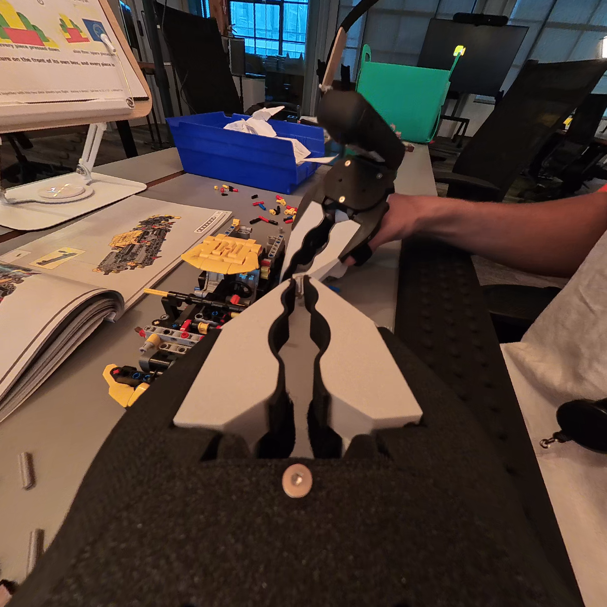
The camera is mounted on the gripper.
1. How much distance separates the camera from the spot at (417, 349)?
Its depth is about 23.2 cm.
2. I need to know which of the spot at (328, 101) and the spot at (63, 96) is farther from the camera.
the spot at (63, 96)
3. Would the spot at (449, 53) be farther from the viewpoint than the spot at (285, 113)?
Yes
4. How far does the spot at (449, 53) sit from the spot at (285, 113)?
545.1 cm
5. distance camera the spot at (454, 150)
Roughly 462.5 cm.
